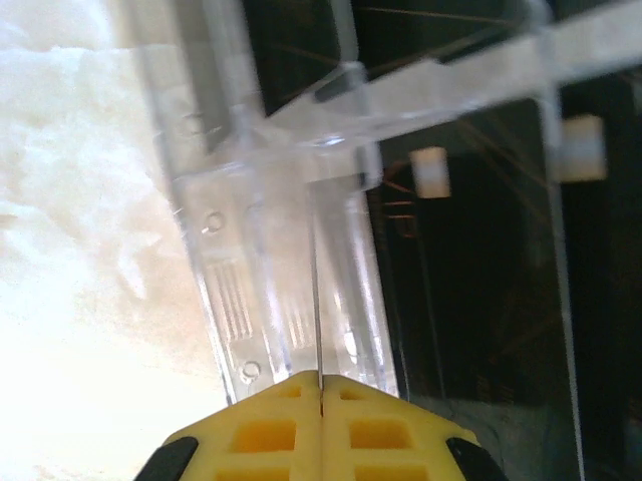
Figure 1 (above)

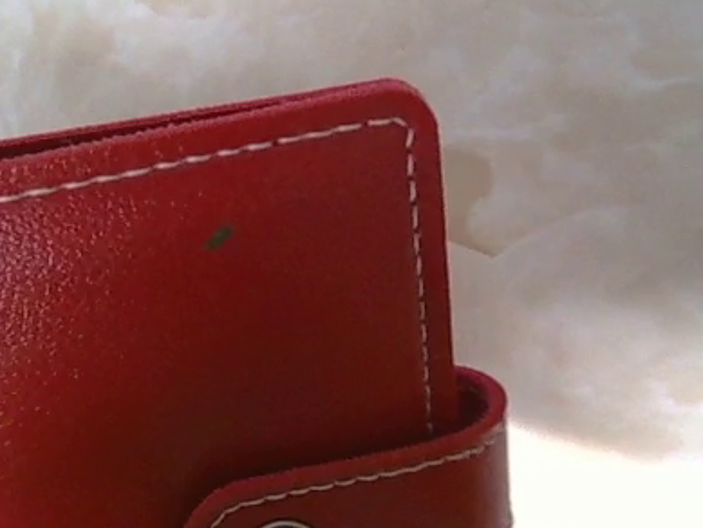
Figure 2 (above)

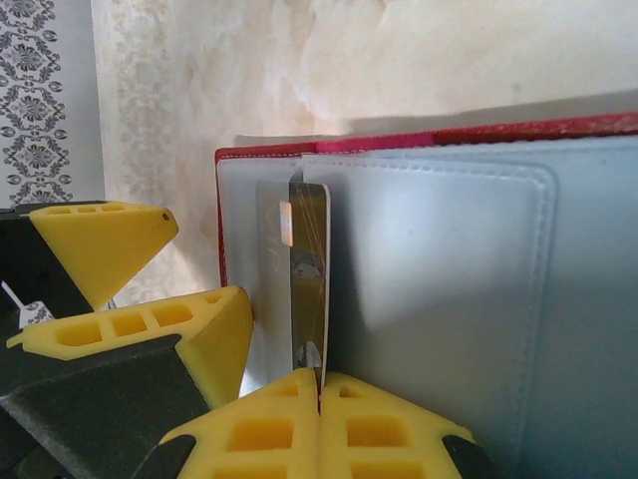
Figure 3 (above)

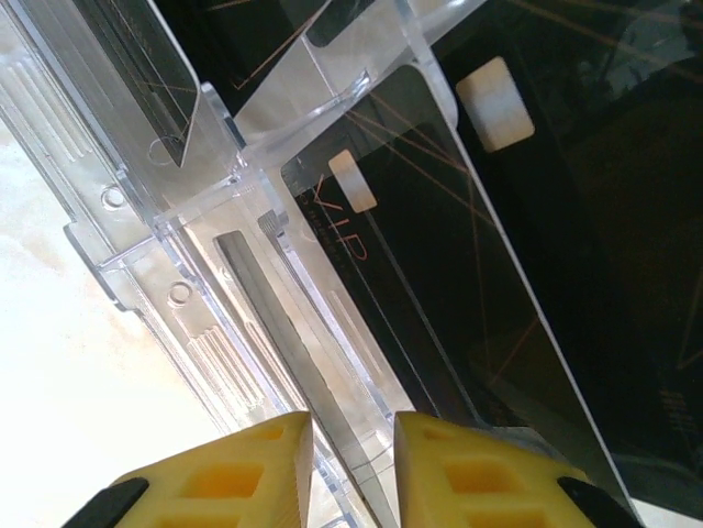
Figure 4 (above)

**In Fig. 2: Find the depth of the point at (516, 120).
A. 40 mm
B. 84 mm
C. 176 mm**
C. 176 mm

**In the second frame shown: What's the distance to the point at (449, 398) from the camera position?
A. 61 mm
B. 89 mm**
B. 89 mm

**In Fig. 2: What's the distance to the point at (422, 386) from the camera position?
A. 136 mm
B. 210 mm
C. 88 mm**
C. 88 mm

